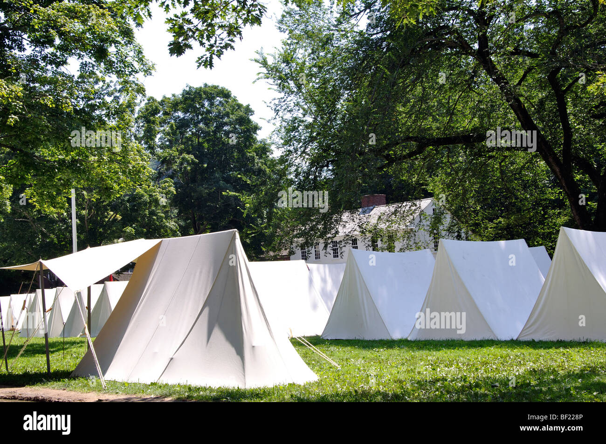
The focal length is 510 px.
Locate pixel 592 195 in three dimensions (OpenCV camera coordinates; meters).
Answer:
(19.06, -1.72, 33.47)

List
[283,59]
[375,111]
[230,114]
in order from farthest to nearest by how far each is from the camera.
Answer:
[230,114] → [283,59] → [375,111]

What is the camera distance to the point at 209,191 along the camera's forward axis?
3994cm

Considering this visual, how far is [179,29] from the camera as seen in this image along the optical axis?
8578 millimetres

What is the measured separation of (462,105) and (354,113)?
574cm

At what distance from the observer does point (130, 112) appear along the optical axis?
19594mm

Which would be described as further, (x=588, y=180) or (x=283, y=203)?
(x=588, y=180)

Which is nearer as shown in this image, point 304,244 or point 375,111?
point 375,111

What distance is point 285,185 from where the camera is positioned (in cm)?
1755

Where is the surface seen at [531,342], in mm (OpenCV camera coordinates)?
(5466, 2892, 12164)

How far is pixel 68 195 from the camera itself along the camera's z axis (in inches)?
779

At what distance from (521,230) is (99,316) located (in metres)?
22.4

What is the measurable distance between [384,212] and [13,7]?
1458 cm

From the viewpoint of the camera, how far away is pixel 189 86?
4356 centimetres

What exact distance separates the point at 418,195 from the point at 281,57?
7.40 m

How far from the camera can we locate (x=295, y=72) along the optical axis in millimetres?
18391

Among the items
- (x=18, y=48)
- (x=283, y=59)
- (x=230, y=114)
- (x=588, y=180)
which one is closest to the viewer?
(x=18, y=48)

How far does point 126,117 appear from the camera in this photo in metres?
18.9

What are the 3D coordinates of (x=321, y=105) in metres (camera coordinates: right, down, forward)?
(0.58, -3.57, 15.55)

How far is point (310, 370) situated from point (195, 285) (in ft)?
7.90

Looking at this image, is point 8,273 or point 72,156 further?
point 8,273

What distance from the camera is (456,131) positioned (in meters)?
19.0

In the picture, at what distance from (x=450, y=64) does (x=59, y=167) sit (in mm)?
12545
